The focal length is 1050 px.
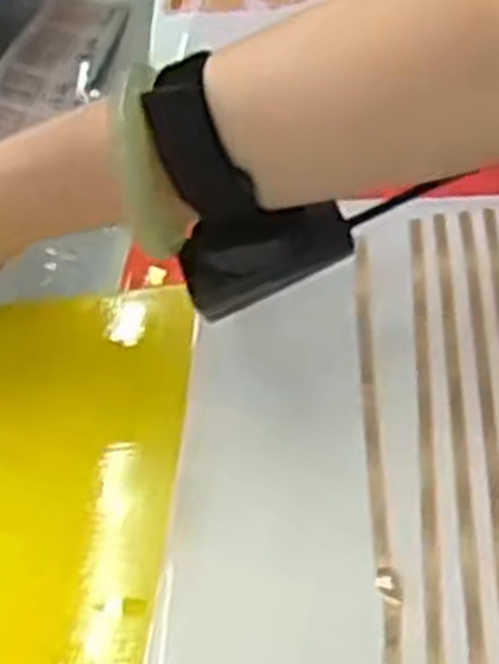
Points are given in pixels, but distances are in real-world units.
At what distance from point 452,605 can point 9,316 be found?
234 millimetres

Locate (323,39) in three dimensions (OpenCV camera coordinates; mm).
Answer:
(25, -99, 346)

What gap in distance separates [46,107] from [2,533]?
15.25 inches

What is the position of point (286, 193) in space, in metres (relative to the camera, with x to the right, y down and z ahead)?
(0.014, -0.053, 0.399)

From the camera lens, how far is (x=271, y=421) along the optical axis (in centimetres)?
45.2

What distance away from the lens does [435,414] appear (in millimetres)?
442

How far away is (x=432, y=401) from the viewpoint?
0.447 metres

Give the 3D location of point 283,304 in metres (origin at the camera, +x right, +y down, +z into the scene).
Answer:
(0.015, -0.012, 0.468)

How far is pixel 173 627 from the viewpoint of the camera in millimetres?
411

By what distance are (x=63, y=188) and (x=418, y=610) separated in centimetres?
20.6

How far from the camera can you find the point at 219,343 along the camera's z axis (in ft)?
1.492

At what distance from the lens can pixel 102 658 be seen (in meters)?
0.414

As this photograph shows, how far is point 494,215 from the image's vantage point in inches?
19.68

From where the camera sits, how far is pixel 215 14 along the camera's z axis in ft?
2.034

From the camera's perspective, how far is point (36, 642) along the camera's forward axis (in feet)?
1.388
